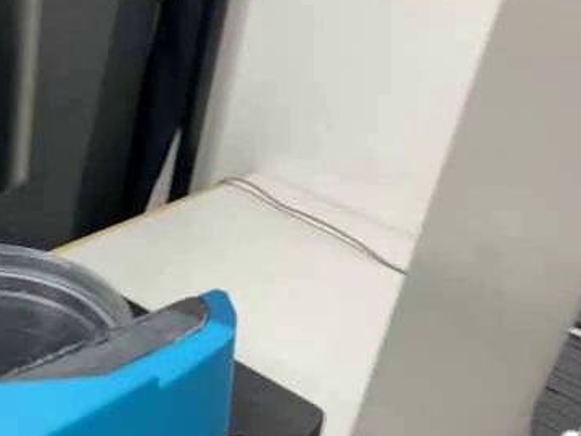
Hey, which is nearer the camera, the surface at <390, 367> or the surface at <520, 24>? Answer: the surface at <520, 24>
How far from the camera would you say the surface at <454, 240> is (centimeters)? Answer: 11.5 cm
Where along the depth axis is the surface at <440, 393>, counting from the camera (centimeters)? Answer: 12.5 cm
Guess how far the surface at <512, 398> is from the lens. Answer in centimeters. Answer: 11.9 cm
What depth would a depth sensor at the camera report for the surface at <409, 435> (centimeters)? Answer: 13.0 cm
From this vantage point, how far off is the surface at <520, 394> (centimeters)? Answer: 11.8 cm
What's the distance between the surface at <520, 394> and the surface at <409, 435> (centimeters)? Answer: 2.2 cm
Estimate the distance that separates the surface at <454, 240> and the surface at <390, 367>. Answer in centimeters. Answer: 2.7 cm
